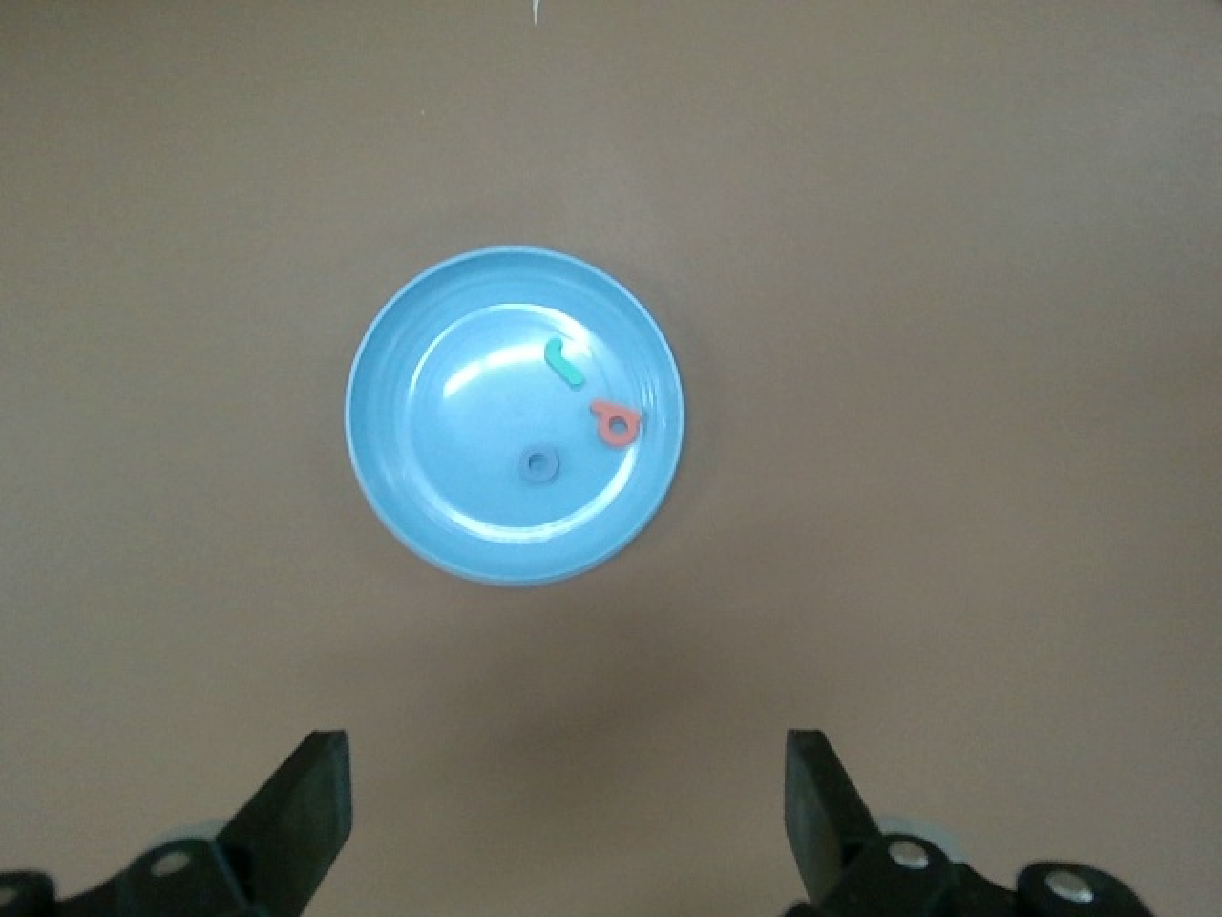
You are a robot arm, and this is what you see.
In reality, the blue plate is 20.0 cm wide.
